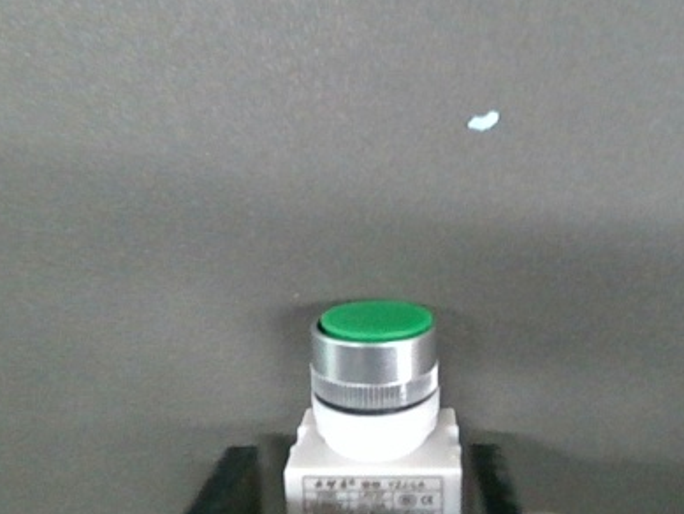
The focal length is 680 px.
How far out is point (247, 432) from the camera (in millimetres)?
172

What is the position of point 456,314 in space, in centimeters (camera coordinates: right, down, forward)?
(2.7, 1.3, 16.0)

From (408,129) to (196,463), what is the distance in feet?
0.322

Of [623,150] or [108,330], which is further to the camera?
[108,330]

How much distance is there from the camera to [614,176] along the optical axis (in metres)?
0.149

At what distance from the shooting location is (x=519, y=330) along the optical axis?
0.159 metres

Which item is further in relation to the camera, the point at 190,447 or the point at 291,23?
the point at 190,447

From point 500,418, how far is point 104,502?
0.103 meters

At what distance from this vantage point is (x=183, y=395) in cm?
17.1

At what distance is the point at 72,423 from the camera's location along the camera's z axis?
6.91 inches

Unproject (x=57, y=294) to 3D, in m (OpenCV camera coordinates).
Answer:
(-0.067, 0.009, 0.168)

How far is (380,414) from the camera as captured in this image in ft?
0.459

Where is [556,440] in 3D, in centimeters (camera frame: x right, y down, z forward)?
(5.3, 4.5, 16.4)

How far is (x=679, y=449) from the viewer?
0.531 feet

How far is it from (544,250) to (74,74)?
11.2 centimetres

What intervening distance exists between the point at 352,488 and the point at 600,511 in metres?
0.071

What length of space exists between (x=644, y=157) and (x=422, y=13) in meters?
0.059

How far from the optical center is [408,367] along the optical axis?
140 millimetres

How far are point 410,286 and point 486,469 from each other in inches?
1.74

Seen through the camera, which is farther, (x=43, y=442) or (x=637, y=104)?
(x=43, y=442)

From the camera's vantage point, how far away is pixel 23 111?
0.159m
